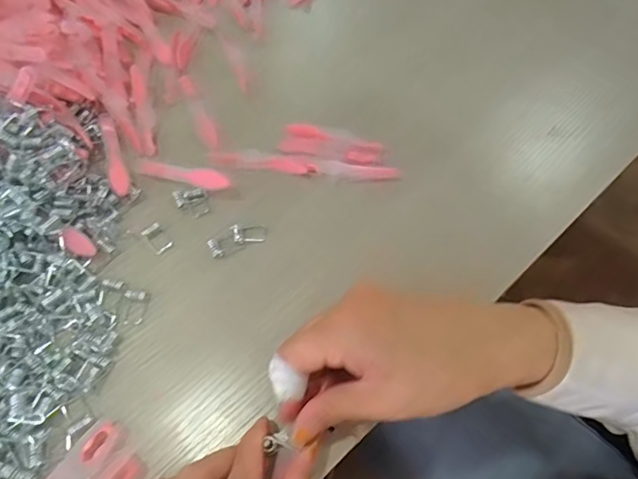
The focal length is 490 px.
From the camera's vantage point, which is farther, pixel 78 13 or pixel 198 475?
pixel 78 13

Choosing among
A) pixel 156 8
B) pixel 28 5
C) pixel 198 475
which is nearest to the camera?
pixel 198 475

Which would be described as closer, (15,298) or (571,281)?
(15,298)

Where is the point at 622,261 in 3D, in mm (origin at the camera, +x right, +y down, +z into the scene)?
(687, 51, 1117)

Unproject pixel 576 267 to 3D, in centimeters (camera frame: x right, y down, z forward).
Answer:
(58.6, 6.4, 112.2)

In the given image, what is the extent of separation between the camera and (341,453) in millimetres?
288

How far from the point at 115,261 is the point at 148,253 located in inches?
0.92

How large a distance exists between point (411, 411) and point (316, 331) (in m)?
0.063

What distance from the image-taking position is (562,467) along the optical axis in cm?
43.2

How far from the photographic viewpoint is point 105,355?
0.312 metres

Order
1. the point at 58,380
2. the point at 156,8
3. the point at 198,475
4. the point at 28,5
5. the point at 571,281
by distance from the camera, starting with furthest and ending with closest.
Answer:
the point at 571,281
the point at 156,8
the point at 28,5
the point at 58,380
the point at 198,475

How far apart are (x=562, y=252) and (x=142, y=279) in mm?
1045

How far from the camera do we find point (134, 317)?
326 mm

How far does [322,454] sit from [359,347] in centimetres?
8.3

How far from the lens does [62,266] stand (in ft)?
1.091

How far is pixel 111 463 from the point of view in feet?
0.909

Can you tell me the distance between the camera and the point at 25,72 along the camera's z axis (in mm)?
345

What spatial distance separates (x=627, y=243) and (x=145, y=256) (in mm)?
1134

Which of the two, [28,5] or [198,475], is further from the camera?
[28,5]

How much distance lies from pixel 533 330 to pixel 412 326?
66mm

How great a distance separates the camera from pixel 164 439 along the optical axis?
30.5cm

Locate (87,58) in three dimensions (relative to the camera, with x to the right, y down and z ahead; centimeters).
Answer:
(-18.8, -14.7, 40.0)

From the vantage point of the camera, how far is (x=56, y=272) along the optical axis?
1.086ft
